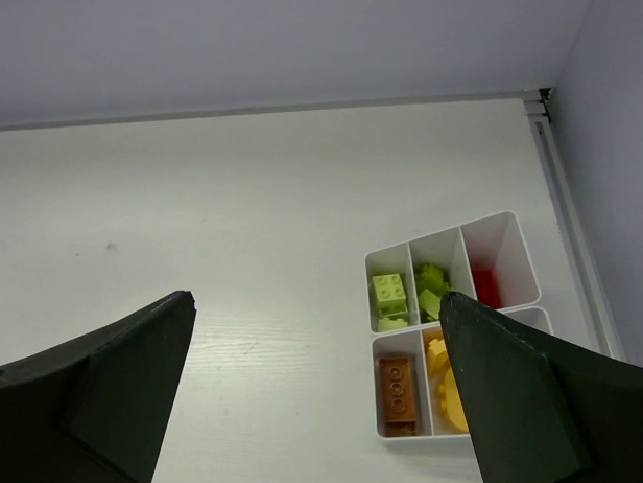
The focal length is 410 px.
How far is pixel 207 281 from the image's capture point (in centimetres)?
54.0

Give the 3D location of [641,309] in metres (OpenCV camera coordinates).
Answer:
(0.341, 0.073, 0.438)

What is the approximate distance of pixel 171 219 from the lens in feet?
1.968

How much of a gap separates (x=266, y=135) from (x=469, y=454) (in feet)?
1.697

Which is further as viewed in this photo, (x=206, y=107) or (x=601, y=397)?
(x=206, y=107)

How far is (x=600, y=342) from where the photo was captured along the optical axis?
0.461 meters

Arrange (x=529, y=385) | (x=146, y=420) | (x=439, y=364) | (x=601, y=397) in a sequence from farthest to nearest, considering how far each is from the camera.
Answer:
(x=439, y=364) → (x=146, y=420) → (x=529, y=385) → (x=601, y=397)

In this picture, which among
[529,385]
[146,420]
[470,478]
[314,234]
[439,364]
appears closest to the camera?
[529,385]

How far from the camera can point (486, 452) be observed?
10.9 centimetres

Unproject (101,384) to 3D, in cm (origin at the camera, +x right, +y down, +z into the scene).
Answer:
(-4.8, 3.1, 8.9)

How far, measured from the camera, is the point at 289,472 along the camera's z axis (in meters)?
0.415

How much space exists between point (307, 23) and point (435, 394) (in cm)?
51.6

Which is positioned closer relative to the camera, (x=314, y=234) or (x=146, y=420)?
(x=146, y=420)

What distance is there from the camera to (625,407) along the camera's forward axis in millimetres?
59

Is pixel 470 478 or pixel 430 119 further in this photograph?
pixel 430 119

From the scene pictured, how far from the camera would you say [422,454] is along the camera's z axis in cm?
40.9

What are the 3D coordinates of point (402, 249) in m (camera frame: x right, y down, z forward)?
(0.086, 0.008, 0.441)

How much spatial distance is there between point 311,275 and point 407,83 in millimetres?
362

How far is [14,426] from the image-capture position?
0.064m

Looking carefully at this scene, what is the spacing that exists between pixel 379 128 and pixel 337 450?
45.5 centimetres

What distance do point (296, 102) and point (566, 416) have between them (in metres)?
0.695

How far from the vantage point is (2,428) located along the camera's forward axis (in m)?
0.062

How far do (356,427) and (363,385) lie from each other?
0.043 meters
